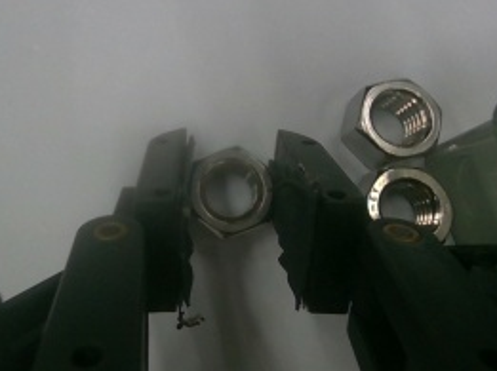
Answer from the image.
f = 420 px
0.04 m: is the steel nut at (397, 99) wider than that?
nope
